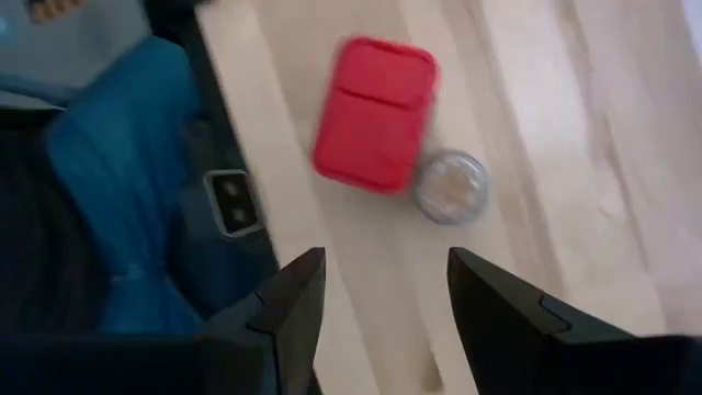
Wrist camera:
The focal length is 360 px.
Relative to the camera, the point at (487, 221) sits at a depth of 23.0cm.
A string stretched from the point at (487, 221) to the point at (90, 295) would measure 56.6cm.
The estimated depth of the point at (567, 270) from the camera is 22.2cm.
